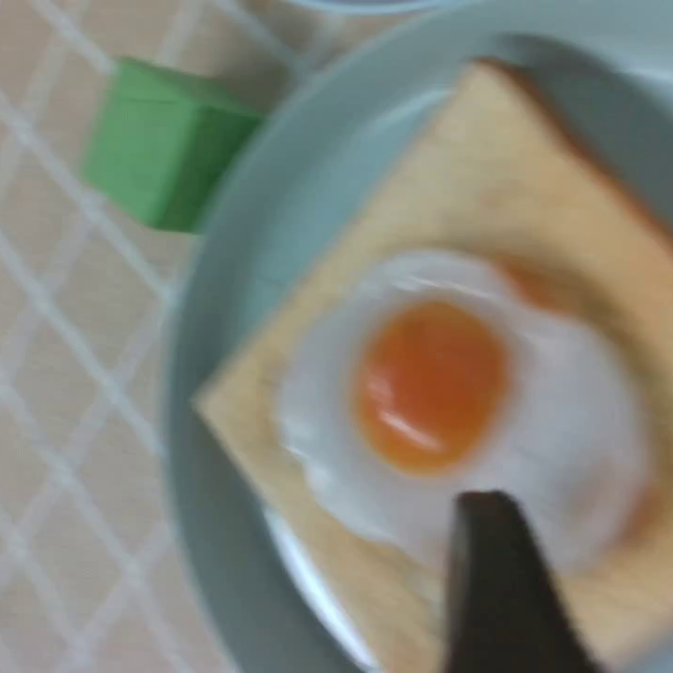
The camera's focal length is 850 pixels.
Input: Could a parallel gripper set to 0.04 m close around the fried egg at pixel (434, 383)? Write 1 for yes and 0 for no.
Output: 0
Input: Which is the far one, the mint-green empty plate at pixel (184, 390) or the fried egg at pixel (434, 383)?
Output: The mint-green empty plate, by depth.
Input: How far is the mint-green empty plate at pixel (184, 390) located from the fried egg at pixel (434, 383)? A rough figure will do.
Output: roughly 8 cm
